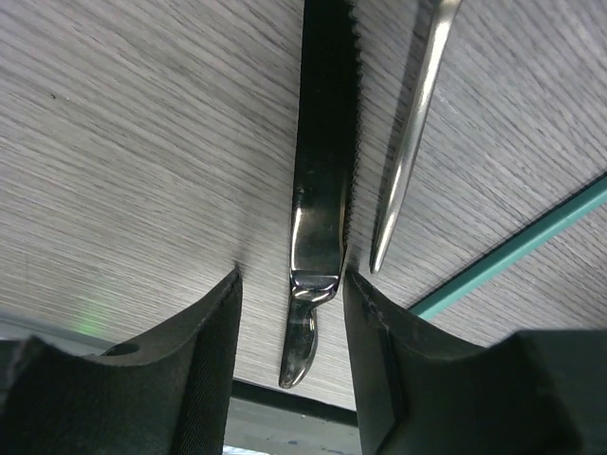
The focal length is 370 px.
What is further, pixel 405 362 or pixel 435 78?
pixel 435 78

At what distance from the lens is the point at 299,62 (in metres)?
0.087

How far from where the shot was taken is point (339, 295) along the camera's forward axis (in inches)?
6.23

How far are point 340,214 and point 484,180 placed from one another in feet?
0.146

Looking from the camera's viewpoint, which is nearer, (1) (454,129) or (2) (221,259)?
(1) (454,129)

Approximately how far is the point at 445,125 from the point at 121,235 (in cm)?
11.3

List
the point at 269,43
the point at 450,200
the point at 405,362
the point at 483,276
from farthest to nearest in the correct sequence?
the point at 483,276
the point at 450,200
the point at 269,43
the point at 405,362

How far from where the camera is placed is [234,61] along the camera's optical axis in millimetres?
87

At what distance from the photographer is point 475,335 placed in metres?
0.181

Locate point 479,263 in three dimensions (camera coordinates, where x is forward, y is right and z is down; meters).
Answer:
(0.140, 0.066, 0.013)

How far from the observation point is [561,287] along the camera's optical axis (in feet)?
0.497

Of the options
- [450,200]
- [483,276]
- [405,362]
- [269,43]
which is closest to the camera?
[405,362]

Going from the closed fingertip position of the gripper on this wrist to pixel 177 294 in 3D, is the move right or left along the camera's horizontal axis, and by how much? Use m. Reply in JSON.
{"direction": "left", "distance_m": 0.051}

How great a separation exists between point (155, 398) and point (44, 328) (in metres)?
0.175

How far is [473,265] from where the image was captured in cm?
14.2

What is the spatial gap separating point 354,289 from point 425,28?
7.7 cm

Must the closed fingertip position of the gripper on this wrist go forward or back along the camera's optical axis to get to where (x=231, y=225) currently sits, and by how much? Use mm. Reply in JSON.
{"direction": "back", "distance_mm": 21}

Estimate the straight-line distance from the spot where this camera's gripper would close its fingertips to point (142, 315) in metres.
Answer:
0.080

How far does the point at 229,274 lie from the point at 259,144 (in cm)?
5.5

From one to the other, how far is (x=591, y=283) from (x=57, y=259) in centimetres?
21.3

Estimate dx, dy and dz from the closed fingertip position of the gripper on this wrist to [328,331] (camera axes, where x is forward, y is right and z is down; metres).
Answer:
(0.032, 0.015, 0.031)

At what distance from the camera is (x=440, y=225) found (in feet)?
0.413

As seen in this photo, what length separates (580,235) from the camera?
0.128 m

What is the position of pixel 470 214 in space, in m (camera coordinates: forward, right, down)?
(0.122, 0.055, -0.005)

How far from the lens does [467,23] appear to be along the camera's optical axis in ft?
0.262

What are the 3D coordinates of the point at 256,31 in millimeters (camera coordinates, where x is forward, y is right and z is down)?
(82, -11, -44)

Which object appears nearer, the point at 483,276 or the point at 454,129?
the point at 454,129
